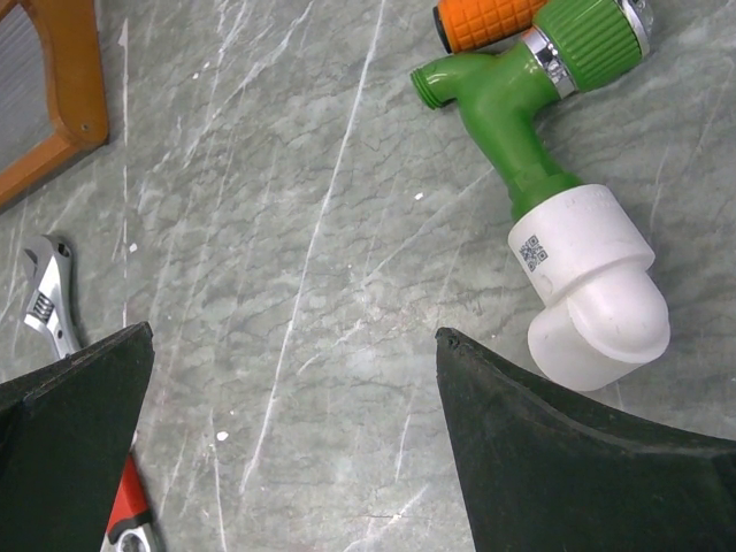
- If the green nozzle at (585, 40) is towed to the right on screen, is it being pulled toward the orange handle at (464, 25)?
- No
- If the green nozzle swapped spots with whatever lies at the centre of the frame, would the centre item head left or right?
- Right
